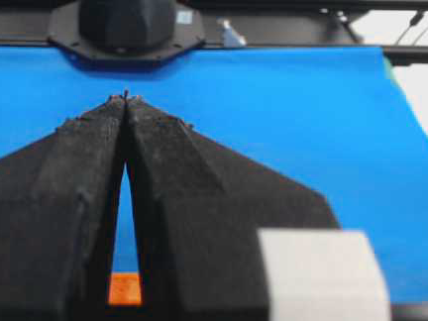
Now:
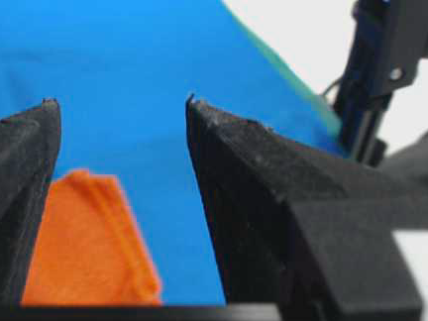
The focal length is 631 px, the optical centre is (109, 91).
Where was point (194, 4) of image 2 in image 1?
[396, 132]
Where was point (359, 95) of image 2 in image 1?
out of view
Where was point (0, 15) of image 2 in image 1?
[203, 107]
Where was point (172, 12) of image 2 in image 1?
[373, 135]
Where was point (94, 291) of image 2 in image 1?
out of view
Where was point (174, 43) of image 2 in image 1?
[373, 162]
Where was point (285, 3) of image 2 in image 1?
out of view
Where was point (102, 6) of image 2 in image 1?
[302, 117]
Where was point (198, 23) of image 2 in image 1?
[399, 149]
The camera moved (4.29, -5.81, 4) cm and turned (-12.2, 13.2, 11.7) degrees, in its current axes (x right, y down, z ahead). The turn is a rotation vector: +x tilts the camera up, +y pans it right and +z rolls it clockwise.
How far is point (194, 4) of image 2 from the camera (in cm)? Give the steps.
Match in image 1: (396, 132)
Lens distortion: small
With the camera's turn undone = (396, 132) rotated by (12.2, -13.2, -11.7) degrees = (227, -43)
Shift in y = -43 - 4 = -47 px
Pixels from centre = -43 - 91 = -134 px
Depth = (focal length * move down - pixels from centre * move ahead) / shift = (631 * (-5.81) - (-134) * 4) / (-47) = (-3666.11 - (-536)) / (-47) = -3130.11 / (-47) = 66.6 cm
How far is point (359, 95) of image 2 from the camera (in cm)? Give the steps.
Match in image 1: out of view, so can't triangulate
Estimated depth ≈ 46.8 cm
